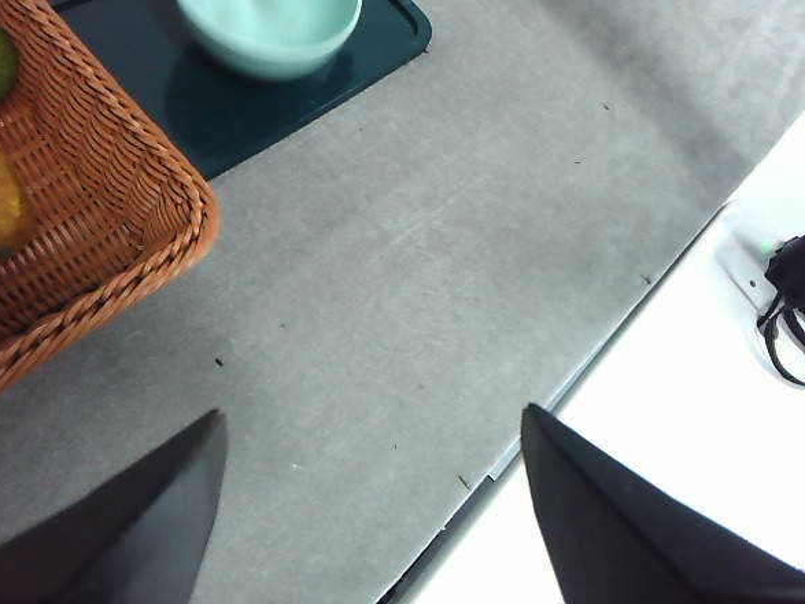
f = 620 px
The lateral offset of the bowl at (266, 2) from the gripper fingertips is 8 cm left.
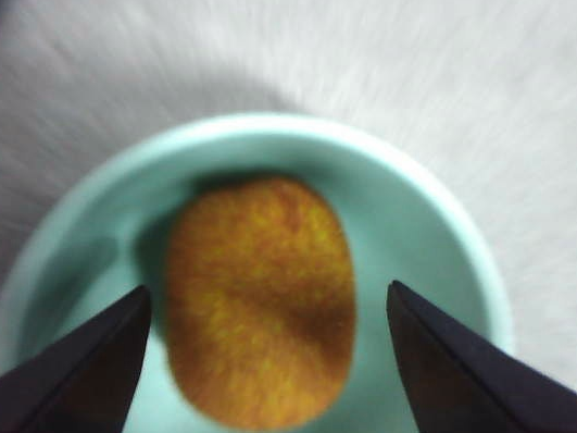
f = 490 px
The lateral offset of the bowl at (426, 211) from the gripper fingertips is 4 cm right.
